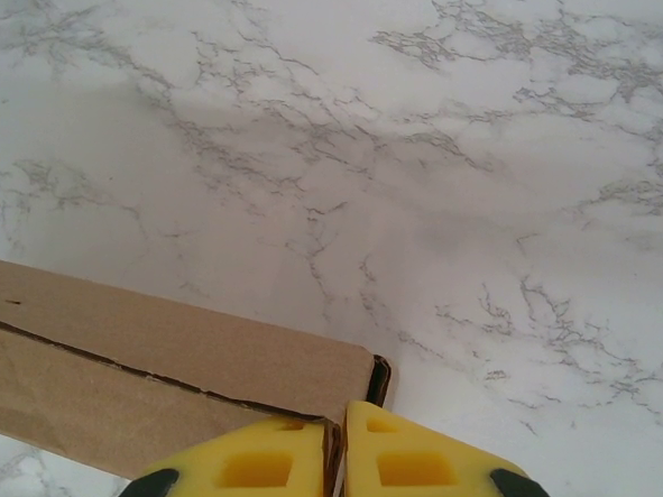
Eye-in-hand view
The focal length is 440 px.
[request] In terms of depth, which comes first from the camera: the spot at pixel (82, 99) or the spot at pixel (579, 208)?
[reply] spot at pixel (579, 208)
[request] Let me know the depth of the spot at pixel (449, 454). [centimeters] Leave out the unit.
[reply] 6.8
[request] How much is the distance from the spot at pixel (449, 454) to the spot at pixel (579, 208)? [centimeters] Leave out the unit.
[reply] 26.3
